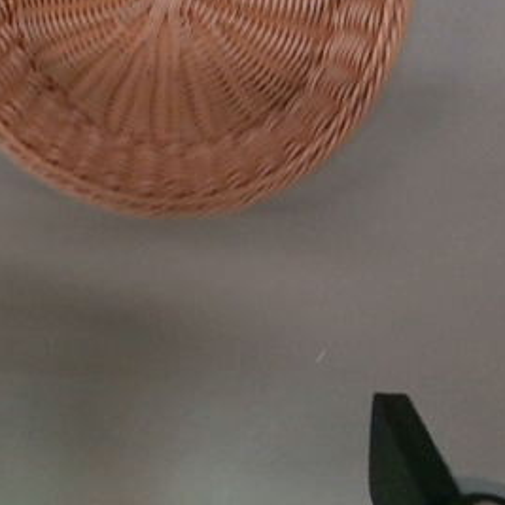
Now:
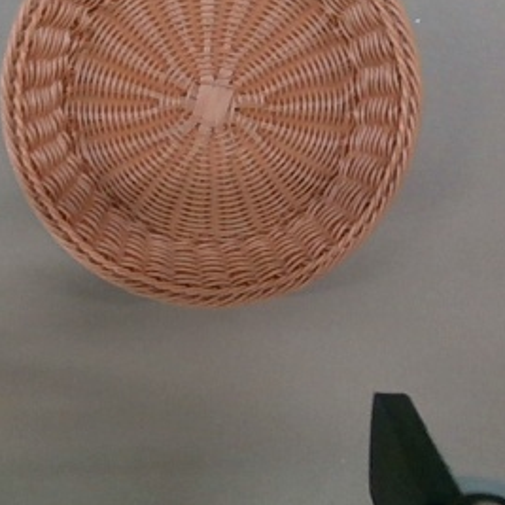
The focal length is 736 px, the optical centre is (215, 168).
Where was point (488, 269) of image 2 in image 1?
[464, 215]
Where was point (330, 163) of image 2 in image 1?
[298, 71]
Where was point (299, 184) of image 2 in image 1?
[260, 90]
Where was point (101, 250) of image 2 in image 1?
[23, 137]
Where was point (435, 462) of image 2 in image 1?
on the gripper
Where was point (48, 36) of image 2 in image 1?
out of view
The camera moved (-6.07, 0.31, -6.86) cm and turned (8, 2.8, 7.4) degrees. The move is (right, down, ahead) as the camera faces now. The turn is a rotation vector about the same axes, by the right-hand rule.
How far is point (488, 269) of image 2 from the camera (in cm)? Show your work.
Match in image 1: (464, 215)
Lens distortion: small
With the camera's turn undone = (464, 215) rotated by (-8, -2.8, -7.4) degrees = (439, 287)
Shift in x = 439 - 488 = -49 px
Pixels from centre = 439 - 215 = 224 px
Depth = (focal length · move right - pixels from centre · move ahead) / shift = (736 · (-6.07) - 224 · (-6.86)) / (-49) = (-4467.52 - (-1536.64)) / (-49) = -2930.88 / (-49) = 59.8 cm
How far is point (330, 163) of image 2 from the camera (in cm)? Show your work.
Match in image 1: (298, 71)
Lens distortion: small
With the camera's turn undone = (298, 71) rotated by (-8, -2.8, -7.4) degrees = (255, 167)
Shift in x = 255 - 330 = -75 px
Pixels from centre = 255 - 215 = 40 px
Depth = (focal length · move right - pixels from centre · move ahead) / shift = (736 · (-6.07) - 40 · (-6.86)) / (-75) = (-4467.52 - (-274.4)) / (-75) = -4193.12 / (-75) = 55.9 cm
